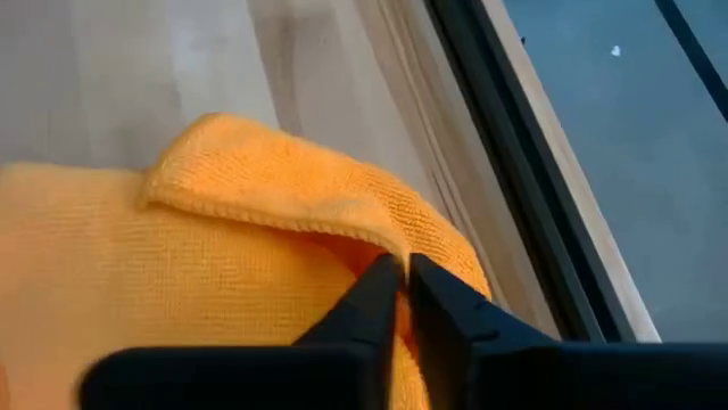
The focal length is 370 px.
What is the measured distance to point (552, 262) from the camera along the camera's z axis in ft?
0.554

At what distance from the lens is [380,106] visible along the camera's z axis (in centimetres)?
19.2

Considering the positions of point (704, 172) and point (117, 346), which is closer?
point (117, 346)

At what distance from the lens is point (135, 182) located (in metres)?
0.125

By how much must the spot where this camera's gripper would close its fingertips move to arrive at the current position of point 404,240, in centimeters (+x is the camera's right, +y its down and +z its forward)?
(0.0, -0.7, 1.0)

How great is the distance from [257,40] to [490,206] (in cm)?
15.1

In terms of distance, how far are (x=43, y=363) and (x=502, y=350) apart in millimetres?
138

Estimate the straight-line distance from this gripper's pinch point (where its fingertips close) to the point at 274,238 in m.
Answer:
0.043

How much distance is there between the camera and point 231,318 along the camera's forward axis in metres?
0.113

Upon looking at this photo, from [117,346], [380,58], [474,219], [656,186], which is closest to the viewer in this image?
[117,346]

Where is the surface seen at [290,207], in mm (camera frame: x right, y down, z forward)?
(-26, 1, 120)

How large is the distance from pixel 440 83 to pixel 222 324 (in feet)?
0.512

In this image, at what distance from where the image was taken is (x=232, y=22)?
201 millimetres

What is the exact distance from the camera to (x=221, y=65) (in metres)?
0.193

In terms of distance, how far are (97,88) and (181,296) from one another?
0.137 meters

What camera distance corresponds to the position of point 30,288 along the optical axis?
0.115 m

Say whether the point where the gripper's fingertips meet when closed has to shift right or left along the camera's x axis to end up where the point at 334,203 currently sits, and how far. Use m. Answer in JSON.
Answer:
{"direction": "left", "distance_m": 0.022}

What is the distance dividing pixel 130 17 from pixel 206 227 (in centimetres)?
15.4

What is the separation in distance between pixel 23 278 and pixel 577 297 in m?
0.203

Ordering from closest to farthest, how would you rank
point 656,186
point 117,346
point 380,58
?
1. point 117,346
2. point 380,58
3. point 656,186

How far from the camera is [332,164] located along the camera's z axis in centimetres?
13.8

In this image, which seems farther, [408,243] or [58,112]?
[58,112]

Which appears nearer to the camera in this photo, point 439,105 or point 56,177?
point 56,177

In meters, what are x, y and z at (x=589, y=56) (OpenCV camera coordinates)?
(0.837, -0.566, 1.400)

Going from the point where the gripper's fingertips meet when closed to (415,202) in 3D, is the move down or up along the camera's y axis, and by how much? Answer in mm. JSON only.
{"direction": "up", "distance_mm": 19}

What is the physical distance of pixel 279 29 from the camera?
201 millimetres

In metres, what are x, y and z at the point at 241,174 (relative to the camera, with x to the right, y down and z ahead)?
(-0.044, -0.010, 0.125)
